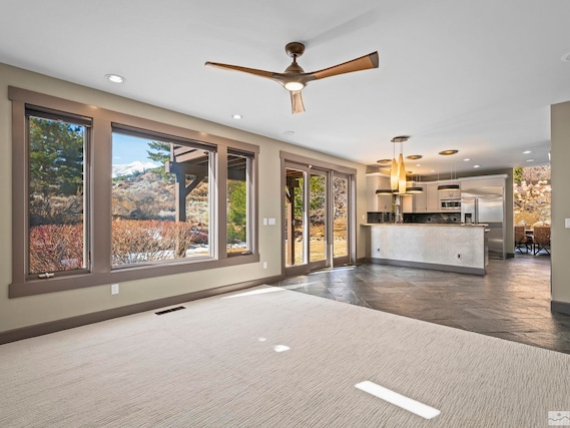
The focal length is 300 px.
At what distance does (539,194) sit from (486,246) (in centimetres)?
846

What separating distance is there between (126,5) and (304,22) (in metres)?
1.27

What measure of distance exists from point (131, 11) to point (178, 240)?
2943mm

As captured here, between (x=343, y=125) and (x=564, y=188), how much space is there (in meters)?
3.05

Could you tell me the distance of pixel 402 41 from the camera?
248cm

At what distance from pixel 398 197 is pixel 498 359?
7.21 metres

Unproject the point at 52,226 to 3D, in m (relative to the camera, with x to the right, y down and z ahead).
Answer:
(-2.56, 0.13, 3.29)

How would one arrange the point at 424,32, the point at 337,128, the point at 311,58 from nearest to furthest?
the point at 424,32 → the point at 311,58 → the point at 337,128

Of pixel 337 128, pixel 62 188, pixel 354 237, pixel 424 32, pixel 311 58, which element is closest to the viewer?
pixel 424 32

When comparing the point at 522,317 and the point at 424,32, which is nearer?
the point at 424,32

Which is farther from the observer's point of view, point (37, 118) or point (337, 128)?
point (337, 128)

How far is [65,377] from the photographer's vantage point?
2.24m

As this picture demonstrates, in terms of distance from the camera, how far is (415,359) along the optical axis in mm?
2463

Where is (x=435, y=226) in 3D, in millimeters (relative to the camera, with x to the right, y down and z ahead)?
(3526, 281, 6874)

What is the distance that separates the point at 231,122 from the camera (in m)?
4.67

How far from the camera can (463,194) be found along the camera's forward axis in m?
9.08

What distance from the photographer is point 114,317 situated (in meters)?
3.57

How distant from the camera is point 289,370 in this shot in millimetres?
2318

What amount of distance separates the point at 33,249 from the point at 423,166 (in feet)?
28.9

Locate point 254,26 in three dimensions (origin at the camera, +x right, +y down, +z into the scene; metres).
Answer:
(-0.23, -1.46, 2.30)

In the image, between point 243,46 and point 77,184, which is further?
point 77,184

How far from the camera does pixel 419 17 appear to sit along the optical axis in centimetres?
218

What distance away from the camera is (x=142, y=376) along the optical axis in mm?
2248
